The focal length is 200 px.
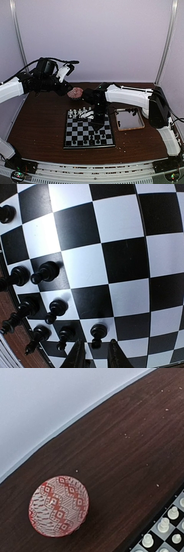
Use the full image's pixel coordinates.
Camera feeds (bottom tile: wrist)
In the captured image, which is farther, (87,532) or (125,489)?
(125,489)

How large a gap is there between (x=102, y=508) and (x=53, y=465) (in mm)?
169

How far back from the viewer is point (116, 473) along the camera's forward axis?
419 millimetres

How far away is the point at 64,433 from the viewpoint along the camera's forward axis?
0.532m

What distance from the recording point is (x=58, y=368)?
460mm

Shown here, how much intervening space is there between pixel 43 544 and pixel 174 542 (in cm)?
24.9

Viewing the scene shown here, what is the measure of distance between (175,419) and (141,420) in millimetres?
87

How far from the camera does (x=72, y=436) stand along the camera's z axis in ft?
1.697

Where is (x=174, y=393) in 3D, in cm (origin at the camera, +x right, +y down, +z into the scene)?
(23.2, -19.9, 52.8)

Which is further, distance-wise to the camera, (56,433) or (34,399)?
(56,433)

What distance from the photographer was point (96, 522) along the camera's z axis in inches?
14.48

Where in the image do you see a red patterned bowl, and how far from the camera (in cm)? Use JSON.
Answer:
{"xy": [59, 505], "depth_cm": 39.6}

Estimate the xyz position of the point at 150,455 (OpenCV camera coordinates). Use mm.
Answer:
(126, -10, 423)

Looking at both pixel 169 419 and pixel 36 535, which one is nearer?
pixel 36 535

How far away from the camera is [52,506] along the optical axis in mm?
394

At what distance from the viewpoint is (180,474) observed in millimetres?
379

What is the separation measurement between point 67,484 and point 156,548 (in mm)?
204

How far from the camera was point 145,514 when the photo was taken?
352 mm
